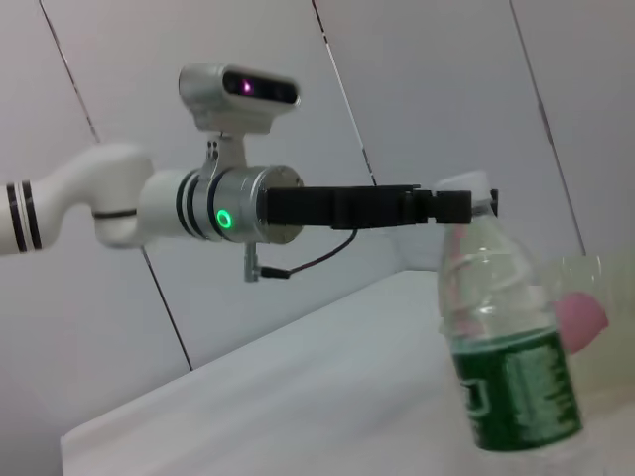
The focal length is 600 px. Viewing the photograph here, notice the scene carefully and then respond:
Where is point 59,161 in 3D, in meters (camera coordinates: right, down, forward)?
(-0.380, -0.112, 0.868)

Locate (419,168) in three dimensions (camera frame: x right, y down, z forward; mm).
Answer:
(144, -108, 911)

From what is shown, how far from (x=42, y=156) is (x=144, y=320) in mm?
277

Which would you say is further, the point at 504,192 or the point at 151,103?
the point at 151,103

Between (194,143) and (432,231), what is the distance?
0.394 m

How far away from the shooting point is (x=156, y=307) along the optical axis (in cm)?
91.3

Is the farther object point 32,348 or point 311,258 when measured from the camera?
point 311,258

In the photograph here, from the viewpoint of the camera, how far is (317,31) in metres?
1.001

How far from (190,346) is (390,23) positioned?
1.847 ft

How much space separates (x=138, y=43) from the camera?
0.904 m

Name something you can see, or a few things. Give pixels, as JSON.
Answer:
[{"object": "bottle", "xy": [505, 368]}]

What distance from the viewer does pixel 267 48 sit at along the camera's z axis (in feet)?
3.194

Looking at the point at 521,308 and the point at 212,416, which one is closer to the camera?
the point at 521,308

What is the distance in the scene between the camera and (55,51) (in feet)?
2.835

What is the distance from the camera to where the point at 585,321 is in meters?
0.507

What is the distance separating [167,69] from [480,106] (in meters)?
0.473

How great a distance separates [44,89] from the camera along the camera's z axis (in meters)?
0.861

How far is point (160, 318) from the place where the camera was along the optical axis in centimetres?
91.5
